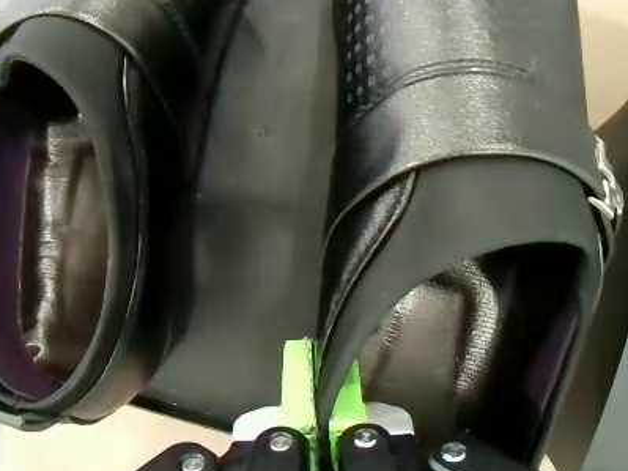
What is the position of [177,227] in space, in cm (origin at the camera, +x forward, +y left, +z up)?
(18.5, 4.5, 0.2)

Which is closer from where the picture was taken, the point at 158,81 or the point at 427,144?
the point at 427,144

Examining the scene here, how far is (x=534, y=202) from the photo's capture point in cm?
10.3

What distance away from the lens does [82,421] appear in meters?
0.17

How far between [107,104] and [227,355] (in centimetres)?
13.1

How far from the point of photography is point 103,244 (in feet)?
0.67

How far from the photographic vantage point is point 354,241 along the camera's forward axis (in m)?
0.11

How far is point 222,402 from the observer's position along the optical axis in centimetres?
23.9

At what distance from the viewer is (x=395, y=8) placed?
12.9cm

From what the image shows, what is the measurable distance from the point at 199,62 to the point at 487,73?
9.6cm

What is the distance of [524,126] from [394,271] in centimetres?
4.0

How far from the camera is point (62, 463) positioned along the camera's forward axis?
306mm

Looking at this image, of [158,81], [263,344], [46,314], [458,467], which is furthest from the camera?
[263,344]

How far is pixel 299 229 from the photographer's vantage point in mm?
226

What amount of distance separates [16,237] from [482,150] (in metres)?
0.17

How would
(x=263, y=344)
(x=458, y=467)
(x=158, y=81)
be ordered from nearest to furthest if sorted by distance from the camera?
1. (x=458, y=467)
2. (x=158, y=81)
3. (x=263, y=344)

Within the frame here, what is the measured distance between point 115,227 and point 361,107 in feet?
0.23

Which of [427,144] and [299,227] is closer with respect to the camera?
[427,144]

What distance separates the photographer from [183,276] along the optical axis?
21.5 centimetres

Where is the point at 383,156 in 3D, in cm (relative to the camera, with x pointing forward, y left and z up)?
(11.5, -1.4, 1.6)

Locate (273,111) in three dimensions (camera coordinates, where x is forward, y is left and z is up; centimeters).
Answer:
(21.8, 1.6, 4.8)

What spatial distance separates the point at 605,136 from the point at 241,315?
20.3cm
